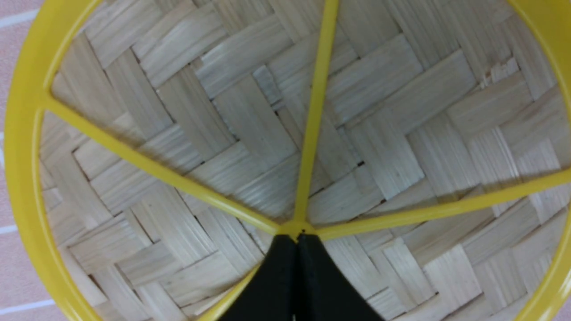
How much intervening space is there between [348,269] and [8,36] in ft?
0.457

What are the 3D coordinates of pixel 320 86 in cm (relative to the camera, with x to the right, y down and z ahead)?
(1.1, -2.6, 12.9)

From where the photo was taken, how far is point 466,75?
131 millimetres

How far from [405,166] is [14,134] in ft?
0.451

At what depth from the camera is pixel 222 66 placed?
13.2 centimetres

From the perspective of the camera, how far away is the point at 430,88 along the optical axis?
5.20 inches

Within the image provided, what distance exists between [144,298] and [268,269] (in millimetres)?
90

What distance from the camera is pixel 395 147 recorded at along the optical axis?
5.41 inches

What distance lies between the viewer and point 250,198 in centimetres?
14.3

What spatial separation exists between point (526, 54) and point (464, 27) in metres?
0.022

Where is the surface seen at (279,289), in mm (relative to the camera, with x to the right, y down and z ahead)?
(-2, 26, 85)

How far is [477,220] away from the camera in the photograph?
142 mm

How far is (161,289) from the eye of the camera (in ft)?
0.519

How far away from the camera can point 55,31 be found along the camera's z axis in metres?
0.131

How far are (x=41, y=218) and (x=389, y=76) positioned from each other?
0.137 meters

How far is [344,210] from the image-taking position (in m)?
0.141

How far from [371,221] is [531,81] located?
0.225 feet

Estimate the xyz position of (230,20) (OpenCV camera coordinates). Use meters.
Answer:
(-0.018, -0.046, 0.127)
